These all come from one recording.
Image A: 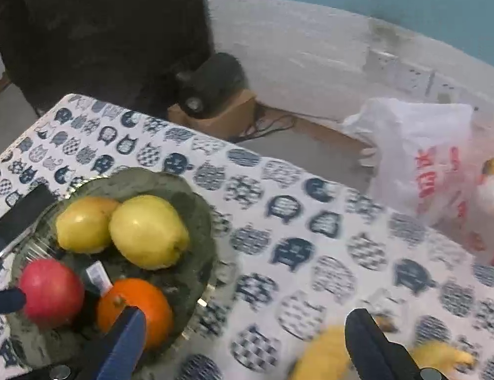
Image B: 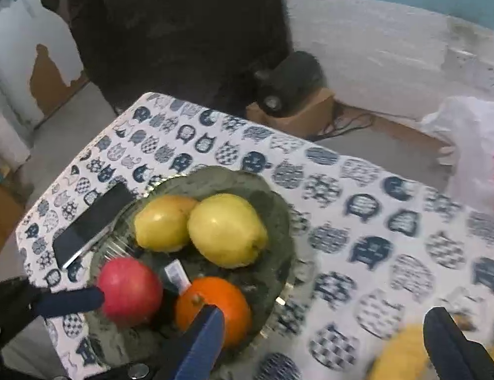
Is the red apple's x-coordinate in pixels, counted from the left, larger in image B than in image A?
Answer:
Yes.
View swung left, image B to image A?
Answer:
No.
